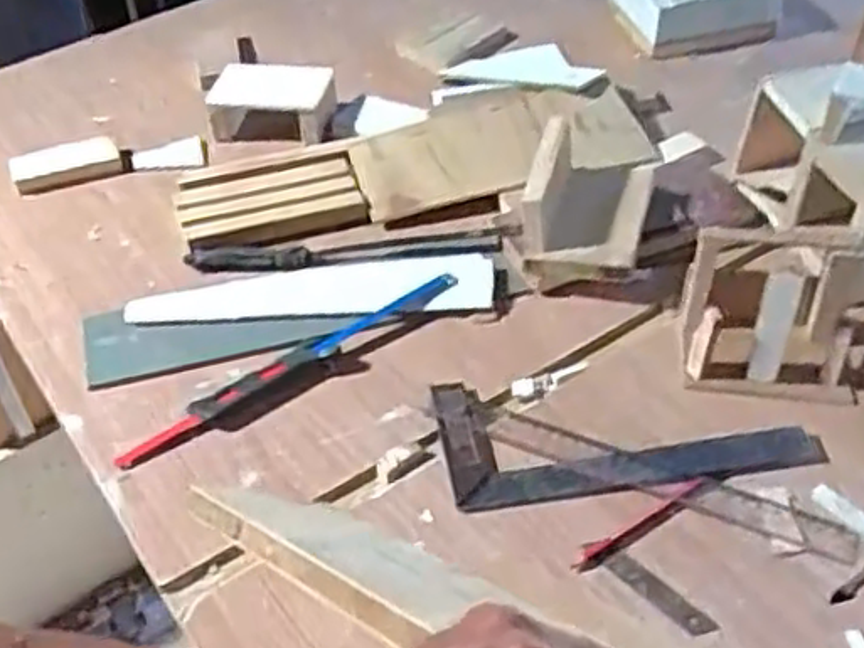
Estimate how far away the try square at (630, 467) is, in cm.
71.4
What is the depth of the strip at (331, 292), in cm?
84.3
